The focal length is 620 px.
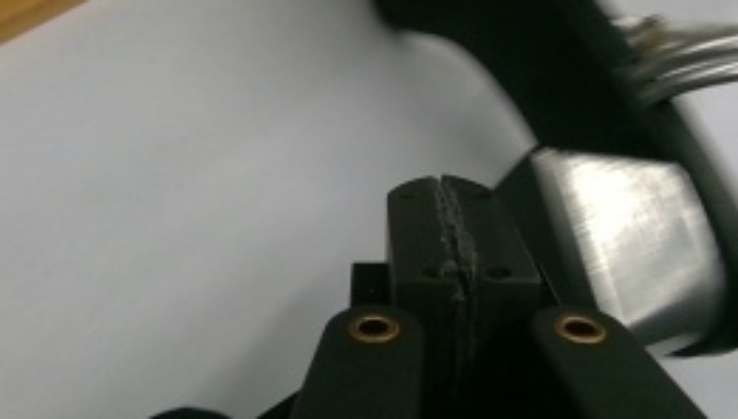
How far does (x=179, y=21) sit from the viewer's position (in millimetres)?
236

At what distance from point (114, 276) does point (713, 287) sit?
15.4cm

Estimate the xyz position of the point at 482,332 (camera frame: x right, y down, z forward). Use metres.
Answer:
(0.015, 0.016, 0.079)

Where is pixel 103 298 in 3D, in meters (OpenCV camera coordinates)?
(-0.076, 0.025, 0.177)

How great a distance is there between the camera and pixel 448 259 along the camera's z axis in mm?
85

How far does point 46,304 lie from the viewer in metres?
0.175

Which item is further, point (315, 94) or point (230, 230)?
point (315, 94)

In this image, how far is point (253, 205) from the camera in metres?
0.198

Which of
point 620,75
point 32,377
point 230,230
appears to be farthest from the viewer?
point 230,230

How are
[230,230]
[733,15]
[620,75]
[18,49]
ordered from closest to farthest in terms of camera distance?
[620,75] < [230,230] < [18,49] < [733,15]

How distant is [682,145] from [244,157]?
139 mm

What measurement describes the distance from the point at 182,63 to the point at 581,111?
0.149m

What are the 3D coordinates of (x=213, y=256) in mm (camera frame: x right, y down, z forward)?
(-47, 14, 188)

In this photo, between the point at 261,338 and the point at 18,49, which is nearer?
the point at 261,338

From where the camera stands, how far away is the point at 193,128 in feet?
0.693

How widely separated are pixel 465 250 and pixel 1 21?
203 millimetres

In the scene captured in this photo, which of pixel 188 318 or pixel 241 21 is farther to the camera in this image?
pixel 241 21

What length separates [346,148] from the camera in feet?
0.700

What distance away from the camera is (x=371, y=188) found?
0.206 m

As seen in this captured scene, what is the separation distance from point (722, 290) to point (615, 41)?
6.0cm

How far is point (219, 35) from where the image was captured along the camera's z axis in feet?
0.769

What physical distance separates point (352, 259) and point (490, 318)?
115mm

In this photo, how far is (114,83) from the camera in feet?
0.713
